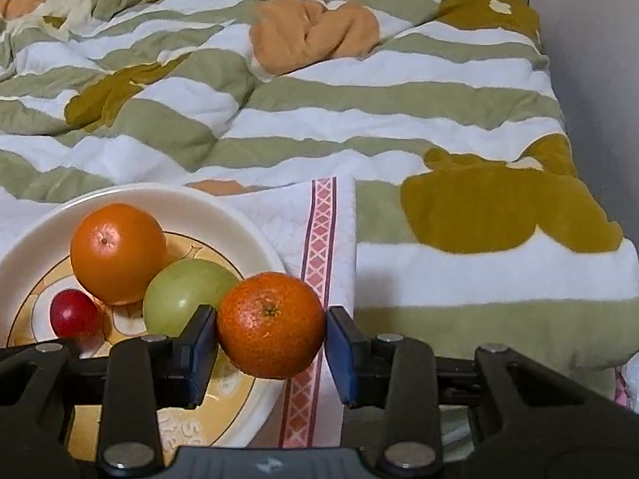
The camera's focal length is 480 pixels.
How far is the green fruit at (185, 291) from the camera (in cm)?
24.2
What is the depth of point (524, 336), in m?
0.348
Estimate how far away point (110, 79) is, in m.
0.740
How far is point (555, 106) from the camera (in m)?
0.598
